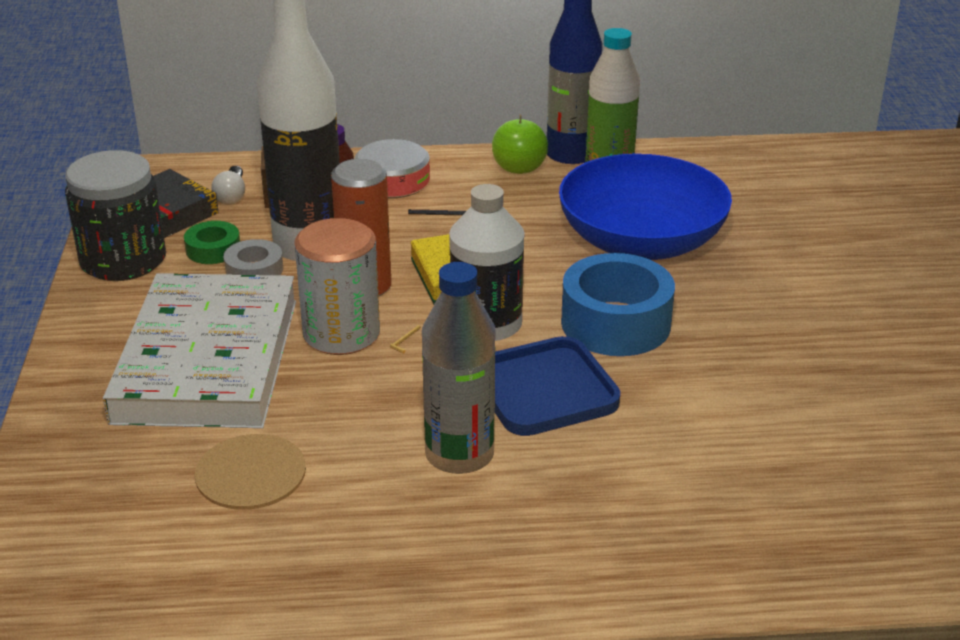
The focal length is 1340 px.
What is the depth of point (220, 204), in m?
1.498
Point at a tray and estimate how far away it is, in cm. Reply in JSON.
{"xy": [551, 386], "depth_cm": 121.9}
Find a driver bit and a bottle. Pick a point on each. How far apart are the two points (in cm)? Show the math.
Driver bit: at (436, 212), depth ≈ 147.7 cm
Bottle: at (613, 99), depth ≈ 147.0 cm
Gap across the image ≈ 23.0 cm
Depth gap = 147.7 - 147.0 = 0.7 cm
Distance = √(gap across the image² + depth gap²) = √(23.0² + 0.7²) = 23.0 cm
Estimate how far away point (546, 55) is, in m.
1.894
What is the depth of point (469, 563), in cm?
103.9
